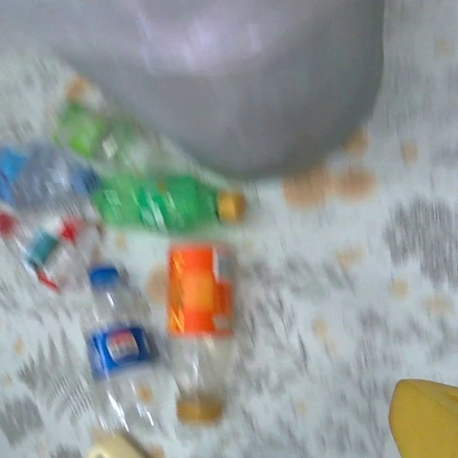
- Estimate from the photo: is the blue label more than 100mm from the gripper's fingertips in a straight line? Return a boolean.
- true
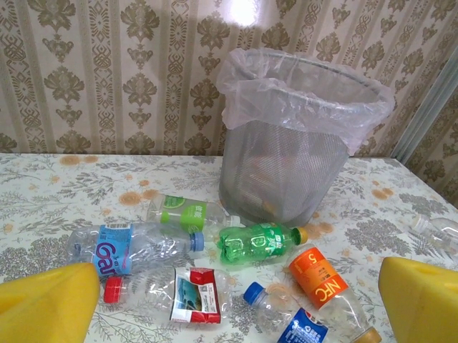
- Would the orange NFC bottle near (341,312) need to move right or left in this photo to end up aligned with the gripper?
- left
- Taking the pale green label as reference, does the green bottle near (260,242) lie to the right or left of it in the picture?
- right
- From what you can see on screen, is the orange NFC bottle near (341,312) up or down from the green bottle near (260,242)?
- down
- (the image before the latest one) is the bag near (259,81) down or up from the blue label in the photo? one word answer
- up
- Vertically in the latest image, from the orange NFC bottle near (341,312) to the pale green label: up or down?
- up
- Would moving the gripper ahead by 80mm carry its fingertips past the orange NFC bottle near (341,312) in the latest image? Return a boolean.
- false
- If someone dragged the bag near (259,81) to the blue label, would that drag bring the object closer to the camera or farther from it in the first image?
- farther
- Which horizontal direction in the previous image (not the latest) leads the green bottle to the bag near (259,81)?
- right
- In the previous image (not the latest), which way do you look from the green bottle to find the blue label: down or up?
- down
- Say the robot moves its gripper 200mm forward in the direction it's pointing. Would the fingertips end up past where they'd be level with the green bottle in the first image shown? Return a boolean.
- false
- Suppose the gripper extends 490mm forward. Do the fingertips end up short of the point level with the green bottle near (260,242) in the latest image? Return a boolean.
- false
